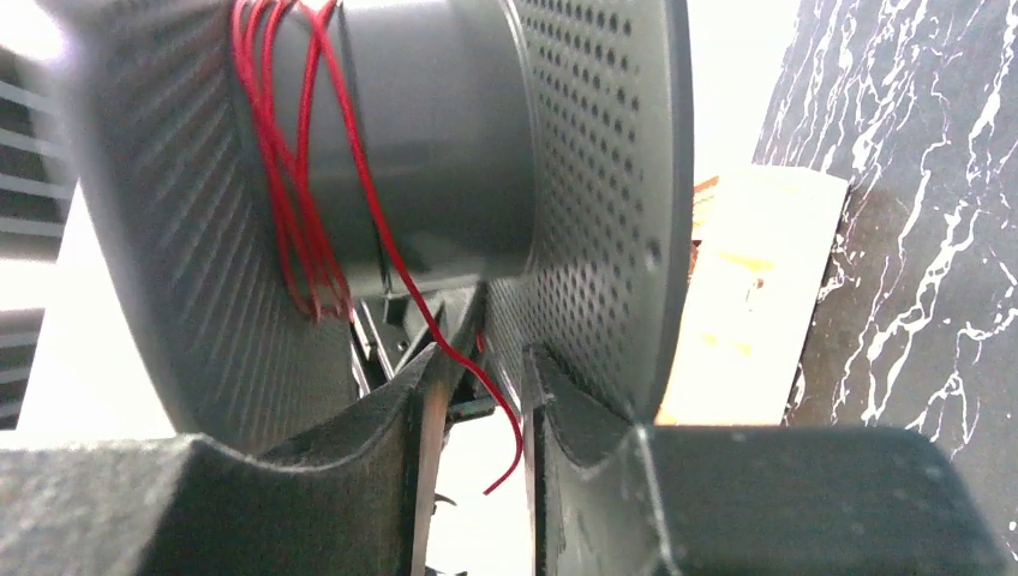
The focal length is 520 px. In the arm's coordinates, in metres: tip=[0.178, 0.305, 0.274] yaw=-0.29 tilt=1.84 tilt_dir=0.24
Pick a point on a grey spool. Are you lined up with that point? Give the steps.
Grey spool: pixel (249, 369)
Where the gripper would land if it went straight down: (482, 354)
Offset right in the image ≈ -0.021 m
Offset up in the image ≈ -0.032 m
Image right, in the arm's axes = (cos(yaw), sin(yaw)) = (cos(-0.29), sin(-0.29)) = (0.958, -0.286)
Image up, in the arm's axes = (-sin(yaw), cos(yaw)) = (0.286, 0.958)
Move = offset right × image right + offset up × image up = -0.021 × (0.958, -0.286) + (-0.032) × (0.286, 0.958) = (-0.029, -0.025) m
Goal = tip + move = (0.178, 0.305) + (-0.029, -0.025) = (0.149, 0.280) m
Length of the move = √((-0.029)² + (-0.025)²) = 0.038 m
Lined up (within 0.02 m)? 0.038 ≥ 0.02, so no
